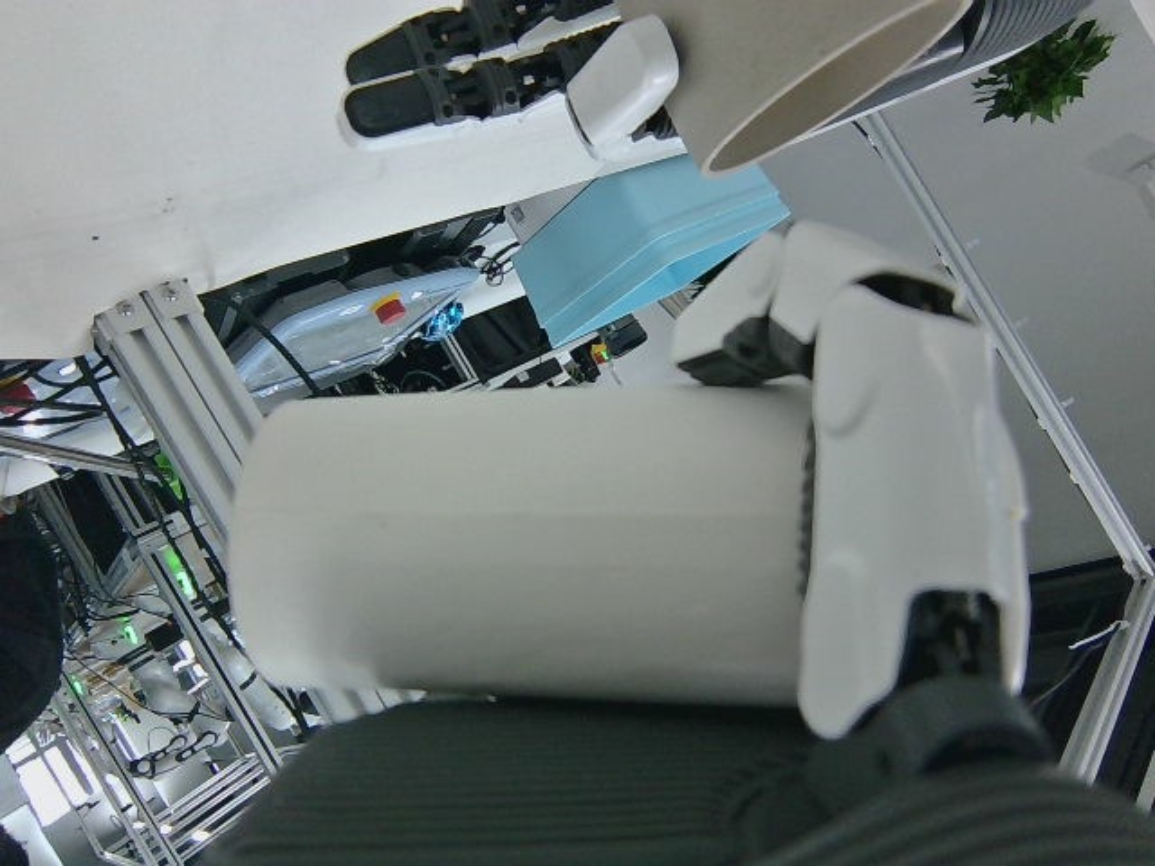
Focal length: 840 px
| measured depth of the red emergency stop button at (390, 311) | 863 millimeters |
